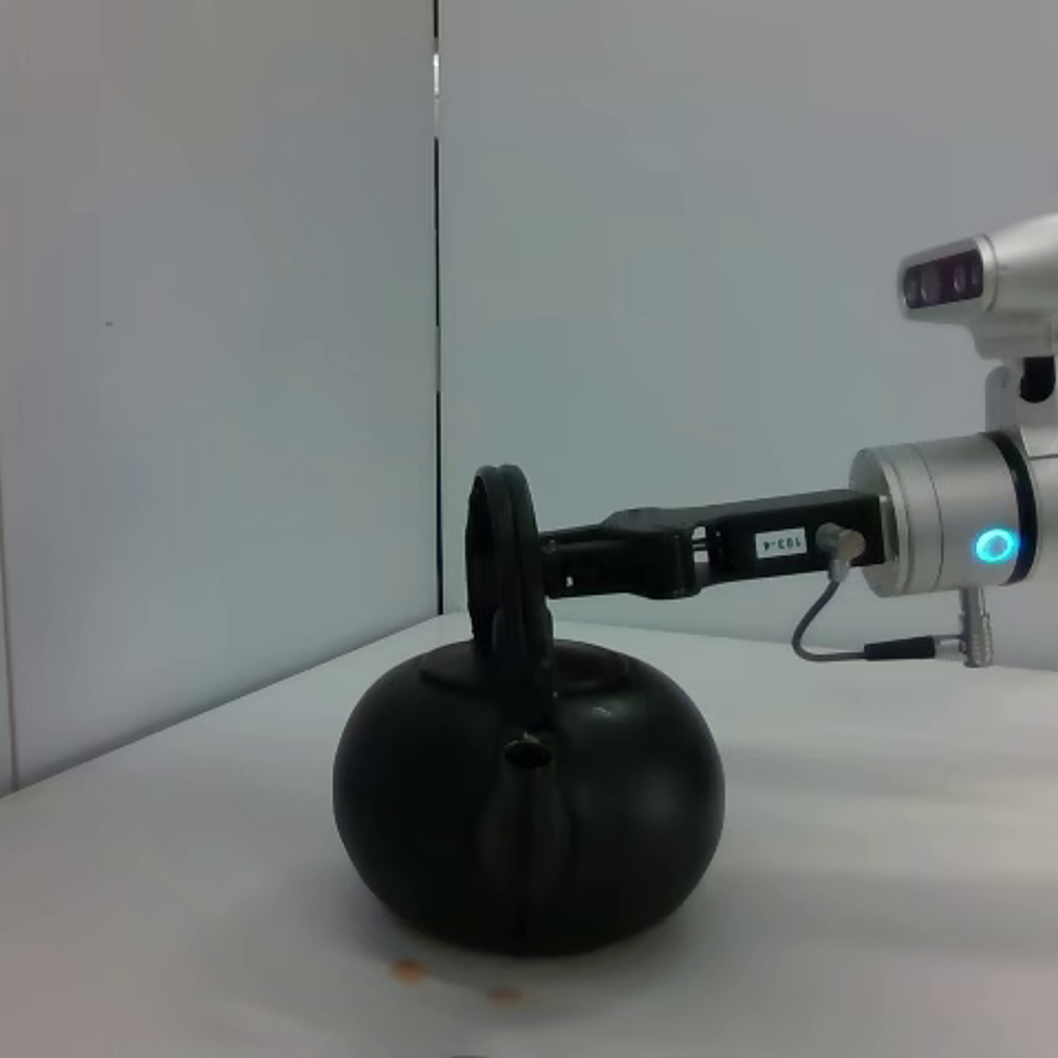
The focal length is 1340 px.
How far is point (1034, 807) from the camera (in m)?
0.557
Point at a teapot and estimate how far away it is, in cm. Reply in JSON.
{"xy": [534, 814], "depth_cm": 39.7}
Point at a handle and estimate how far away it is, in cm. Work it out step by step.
Position in the image: (508, 554)
Opposite edges: (488, 466), (525, 723)
Span in pixels = sqrt((525 - 488)^2 + (723 - 466)^2) = 260 px
Physical span: about 8.4 cm
Distance from the camera = focal length * physical span / span in pixels = 1340 * 8.4 / 260 = 43.3 cm
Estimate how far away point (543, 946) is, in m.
0.412
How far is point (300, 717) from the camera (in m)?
0.721
